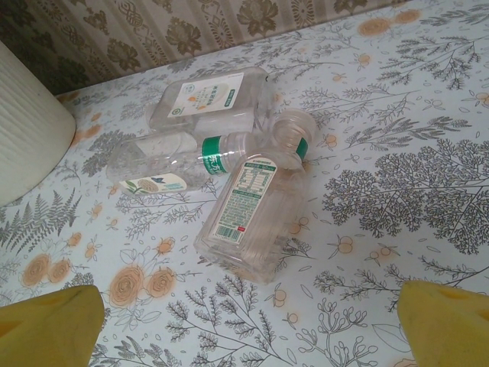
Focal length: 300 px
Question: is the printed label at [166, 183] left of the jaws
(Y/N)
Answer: Y.

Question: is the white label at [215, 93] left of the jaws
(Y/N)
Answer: Y.

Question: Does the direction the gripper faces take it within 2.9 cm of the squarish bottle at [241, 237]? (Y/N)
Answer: N.

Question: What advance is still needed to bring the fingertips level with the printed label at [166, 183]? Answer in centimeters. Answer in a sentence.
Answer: Along the tool axis, the printed label at [166, 183] sits beyond the tool tip by 21.7 cm.

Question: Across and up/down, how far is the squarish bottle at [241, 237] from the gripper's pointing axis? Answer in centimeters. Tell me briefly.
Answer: Move the gripper 0.4 cm left and 5.6 cm down.

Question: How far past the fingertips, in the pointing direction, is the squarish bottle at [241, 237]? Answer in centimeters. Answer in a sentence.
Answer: The along-axis distance from the fingertips to the squarish bottle at [241, 237] works out to 11.1 cm.

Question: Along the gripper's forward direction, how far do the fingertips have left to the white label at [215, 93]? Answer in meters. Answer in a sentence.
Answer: The approach depth from the fingertips to the white label at [215, 93] is about 0.287 m.

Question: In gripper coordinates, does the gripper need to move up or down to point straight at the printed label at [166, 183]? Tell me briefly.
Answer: The gripper should go down.

